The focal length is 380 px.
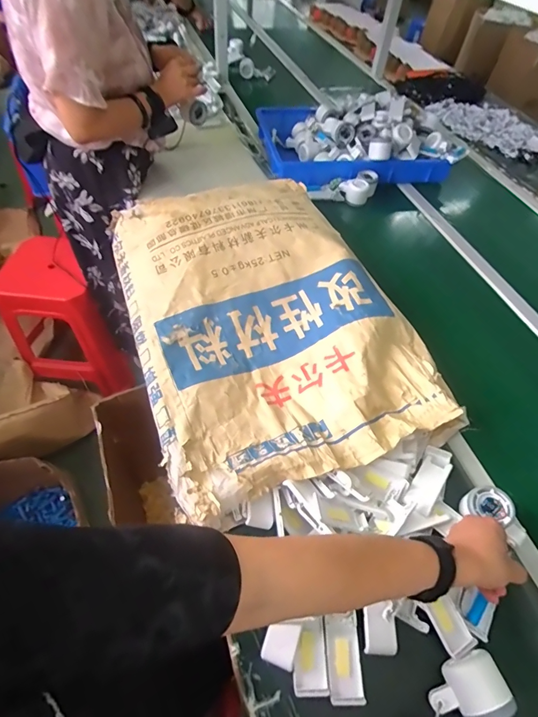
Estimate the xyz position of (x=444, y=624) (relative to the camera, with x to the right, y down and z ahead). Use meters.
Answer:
(0.218, 0.331, 0.476)

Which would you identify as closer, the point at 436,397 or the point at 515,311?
the point at 436,397

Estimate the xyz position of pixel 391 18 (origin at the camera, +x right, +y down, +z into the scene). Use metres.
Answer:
(0.534, -1.475, 1.662)

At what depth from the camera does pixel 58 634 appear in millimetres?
218

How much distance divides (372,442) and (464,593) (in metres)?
0.225

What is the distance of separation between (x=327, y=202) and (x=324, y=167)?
0.111 m

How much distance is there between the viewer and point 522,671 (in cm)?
46.6

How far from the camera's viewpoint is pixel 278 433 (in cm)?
58.8

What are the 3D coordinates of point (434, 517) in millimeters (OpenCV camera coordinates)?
(232, 223, 536)

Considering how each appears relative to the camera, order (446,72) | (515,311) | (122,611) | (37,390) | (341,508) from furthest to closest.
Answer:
(446,72) → (37,390) → (515,311) → (341,508) → (122,611)

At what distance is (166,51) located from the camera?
3.664 feet

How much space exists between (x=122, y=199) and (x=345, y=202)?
2.091ft

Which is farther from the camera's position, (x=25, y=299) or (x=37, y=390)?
(x=37, y=390)

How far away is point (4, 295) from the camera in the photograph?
4.294 ft

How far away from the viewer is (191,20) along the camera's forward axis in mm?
2096

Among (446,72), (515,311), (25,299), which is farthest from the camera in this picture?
(446,72)

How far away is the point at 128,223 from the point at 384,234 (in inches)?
29.99

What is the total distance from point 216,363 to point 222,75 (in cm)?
159.4

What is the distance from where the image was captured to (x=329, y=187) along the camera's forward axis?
116.3cm

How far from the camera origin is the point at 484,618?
1.615ft

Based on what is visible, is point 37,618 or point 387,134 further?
point 387,134

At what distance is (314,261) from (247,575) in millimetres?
602

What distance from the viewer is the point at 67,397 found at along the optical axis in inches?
54.59
